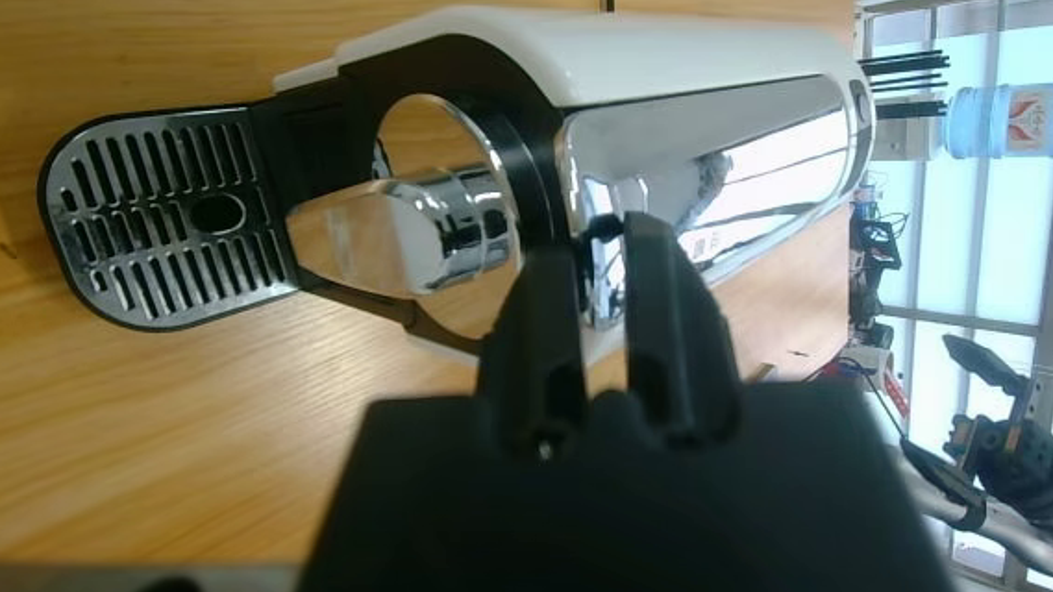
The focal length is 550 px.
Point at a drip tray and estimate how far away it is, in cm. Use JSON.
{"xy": [158, 206], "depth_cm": 21.2}
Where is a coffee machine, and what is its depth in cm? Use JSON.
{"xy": [461, 137], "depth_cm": 12.9}
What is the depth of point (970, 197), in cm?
236.7
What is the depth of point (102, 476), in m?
0.228
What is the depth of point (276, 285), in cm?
24.9
